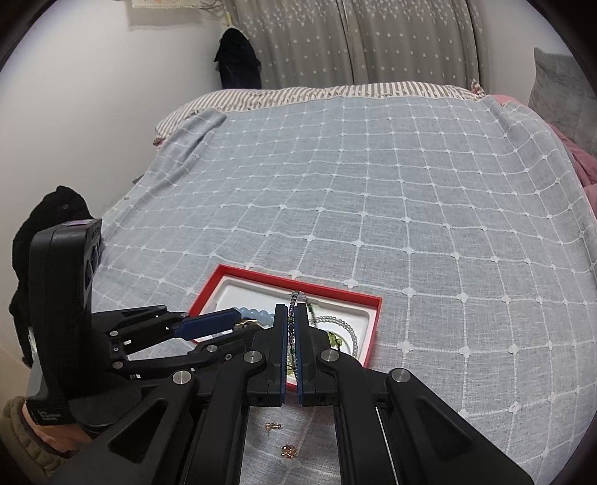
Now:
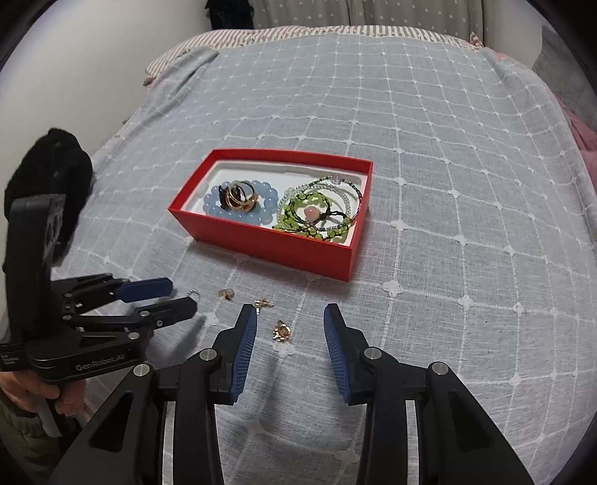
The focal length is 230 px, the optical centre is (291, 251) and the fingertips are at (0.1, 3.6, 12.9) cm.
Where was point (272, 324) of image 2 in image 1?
[281, 444]
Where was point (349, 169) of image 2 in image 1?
[358, 302]
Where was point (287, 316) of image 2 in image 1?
[295, 438]
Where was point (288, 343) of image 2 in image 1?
[295, 458]
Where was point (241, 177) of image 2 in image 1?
[249, 301]
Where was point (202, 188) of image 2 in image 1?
[211, 306]
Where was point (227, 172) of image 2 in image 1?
[234, 291]
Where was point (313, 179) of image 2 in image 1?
[322, 313]
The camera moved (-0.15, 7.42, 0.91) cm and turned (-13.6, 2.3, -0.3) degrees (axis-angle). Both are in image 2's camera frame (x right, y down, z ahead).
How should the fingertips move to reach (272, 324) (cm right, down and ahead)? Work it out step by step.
Same point in image 1: (281, 444)
Lens distortion: too large to triangulate
Depth ≈ 18.2 cm
Right of the camera ≈ -1.6 cm
Down from the camera ≈ 6.0 cm
From the fingertips = (right, down, depth) - fingertips = (-1.6, 6.0, 18.2) - (0.1, 3.6, 12.9) = (-1.7, 2.4, 5.3) cm
Between the fingers? no
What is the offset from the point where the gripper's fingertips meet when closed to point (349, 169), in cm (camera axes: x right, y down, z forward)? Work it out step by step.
Same point in image 1: (358, 302)
Lens distortion: too large to triangulate
Depth ≈ 19.8 cm
Right of the camera ≈ 5.4 cm
Down from the camera ≈ -7.7 cm
From the fingertips = (right, down, depth) - fingertips = (5.4, -7.7, 19.8) - (0.1, 3.6, 12.9) = (5.3, -11.3, 6.9) cm
Between the fingers? no
